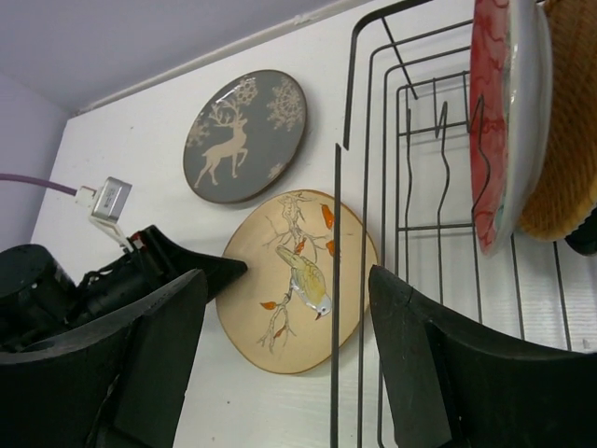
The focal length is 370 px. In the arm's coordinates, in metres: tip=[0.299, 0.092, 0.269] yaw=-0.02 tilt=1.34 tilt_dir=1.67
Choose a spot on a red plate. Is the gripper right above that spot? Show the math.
Red plate: pixel (494, 120)
Spot straight below the gripper: (418, 343)
Offset right in the picture ≈ 0.099 m
Offset up in the picture ≈ 0.140 m
Picture right, in the arm's axes = (cos(yaw), sin(yaw)) = (cos(-0.02), sin(-0.02)) = (1.000, -0.020)
Picture up, in the arm's axes = (-sin(yaw), cos(yaw)) = (0.020, 1.000)
Move = offset right × picture right + offset up × picture up = 0.099 × (1.000, -0.020) + 0.140 × (0.020, 1.000) = (0.102, 0.138) m
New position = tip + move = (0.299, 0.092) + (0.102, 0.138) = (0.401, 0.230) m
Distance to move = √(0.102² + 0.138²) = 0.172 m
Lined up (within 0.02 m)? 0.172 ≥ 0.02, so no
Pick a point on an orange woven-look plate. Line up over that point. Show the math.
Orange woven-look plate: pixel (564, 140)
Spot straight below the gripper: (418, 343)
Offset right in the picture ≈ 0.130 m
Offset up in the picture ≈ 0.096 m
Picture right, in the arm's axes = (cos(yaw), sin(yaw)) = (cos(-0.02), sin(-0.02)) = (1.000, -0.020)
Picture up, in the arm's axes = (-sin(yaw), cos(yaw)) = (0.020, 1.000)
Move = offset right × picture right + offset up × picture up = 0.130 × (1.000, -0.020) + 0.096 × (0.020, 1.000) = (0.132, 0.093) m
New position = tip + move = (0.299, 0.092) + (0.132, 0.093) = (0.431, 0.185) m
Distance to move = √(0.132² + 0.093²) = 0.161 m
Lined up to begin with (within 0.02 m)? 0.161 ≥ 0.02, so no
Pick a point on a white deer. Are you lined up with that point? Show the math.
White deer: pixel (241, 135)
Spot straight below the gripper: (418, 343)
Offset right in the picture ≈ -0.206 m
Offset up in the picture ≈ 0.303 m
Picture right, in the arm's axes = (cos(yaw), sin(yaw)) = (cos(-0.02), sin(-0.02)) = (1.000, -0.020)
Picture up, in the arm's axes = (-sin(yaw), cos(yaw)) = (0.020, 1.000)
Move = offset right × picture right + offset up × picture up = -0.206 × (1.000, -0.020) + 0.303 × (0.020, 1.000) = (-0.200, 0.307) m
New position = tip + move = (0.299, 0.092) + (-0.200, 0.307) = (0.099, 0.399) m
Distance to move = √((-0.200)² + 0.307²) = 0.366 m
Lined up (within 0.02 m)? 0.366 ≥ 0.02, so no
